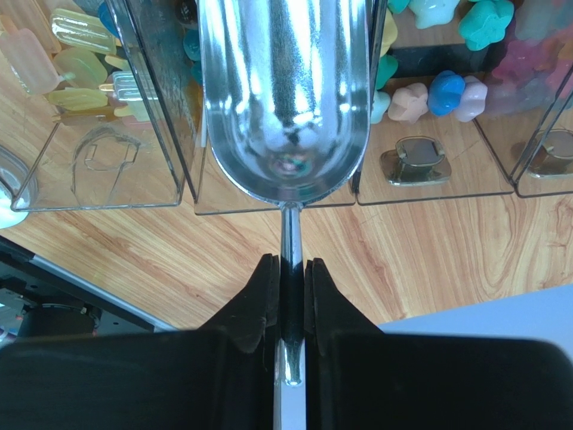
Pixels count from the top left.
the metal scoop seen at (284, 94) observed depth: 4.3 inches.
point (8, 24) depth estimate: 7.1 inches.
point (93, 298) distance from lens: 15.3 inches.
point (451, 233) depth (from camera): 13.3 inches.
